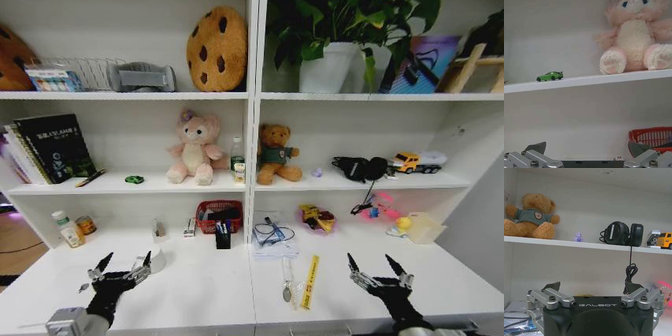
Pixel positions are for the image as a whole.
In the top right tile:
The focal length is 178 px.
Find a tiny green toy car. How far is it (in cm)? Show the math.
Position in the image: (550, 76)
Opposite edges: (536, 77), (562, 74)
Size in the image = sqrt((562 - 536)^2 + (77 - 74)^2) = 26 px
True size: about 7.9 cm
Depth = focal length * true size / size in the image = 178 * 7.9 / 26 = 54.1 cm
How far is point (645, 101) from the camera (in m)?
0.68
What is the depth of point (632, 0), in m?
0.51
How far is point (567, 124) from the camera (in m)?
0.73
